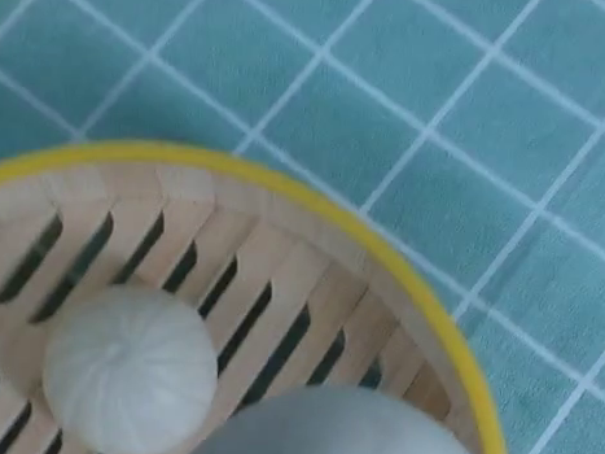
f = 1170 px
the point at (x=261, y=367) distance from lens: 0.372 meters
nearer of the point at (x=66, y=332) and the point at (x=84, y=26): The point at (x=66, y=332)
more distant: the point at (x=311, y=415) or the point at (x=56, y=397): The point at (x=56, y=397)
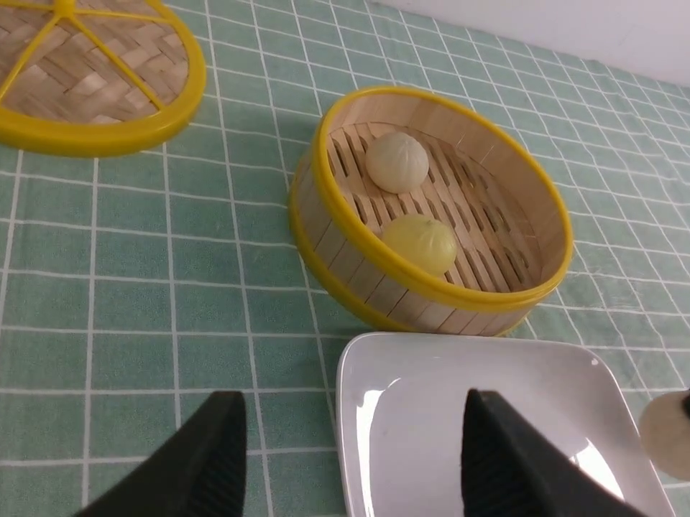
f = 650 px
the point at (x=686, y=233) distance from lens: 0.732 meters
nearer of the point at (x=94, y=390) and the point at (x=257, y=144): The point at (x=94, y=390)
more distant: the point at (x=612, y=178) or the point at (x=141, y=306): The point at (x=612, y=178)
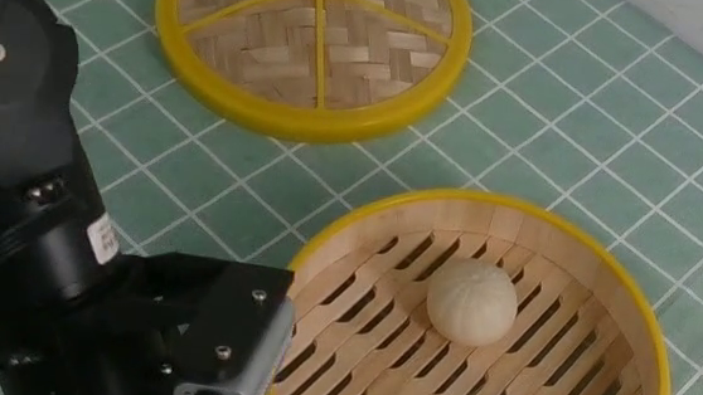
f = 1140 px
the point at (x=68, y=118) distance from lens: 0.413 meters
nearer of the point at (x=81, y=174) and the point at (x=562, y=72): The point at (x=81, y=174)
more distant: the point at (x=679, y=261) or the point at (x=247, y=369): The point at (x=679, y=261)
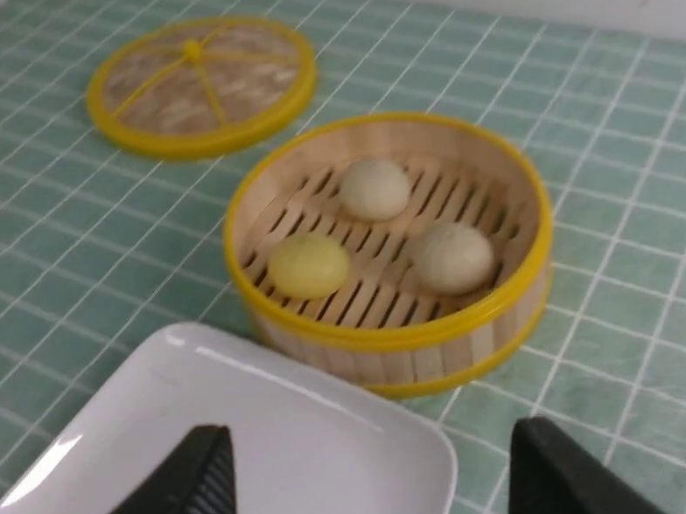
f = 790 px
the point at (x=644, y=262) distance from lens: 0.559 meters
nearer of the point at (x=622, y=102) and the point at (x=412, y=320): The point at (x=412, y=320)
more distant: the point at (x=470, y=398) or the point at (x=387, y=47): The point at (x=387, y=47)
